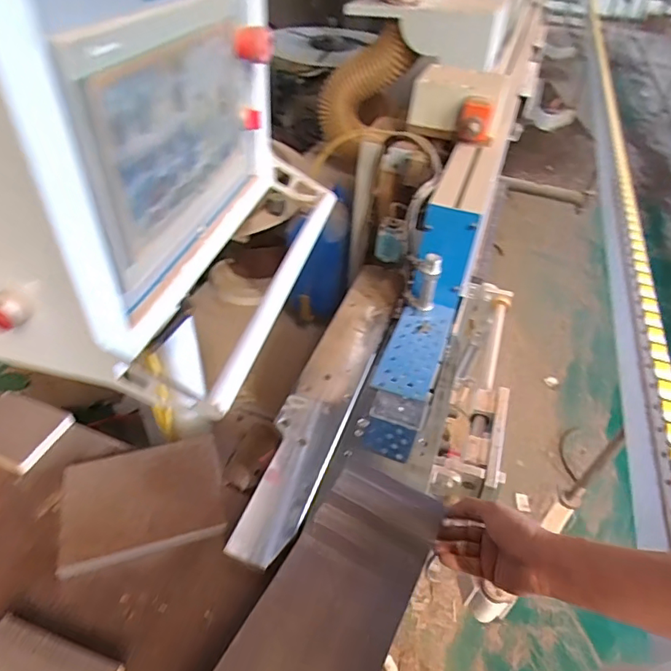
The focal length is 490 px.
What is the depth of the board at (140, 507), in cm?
62.0
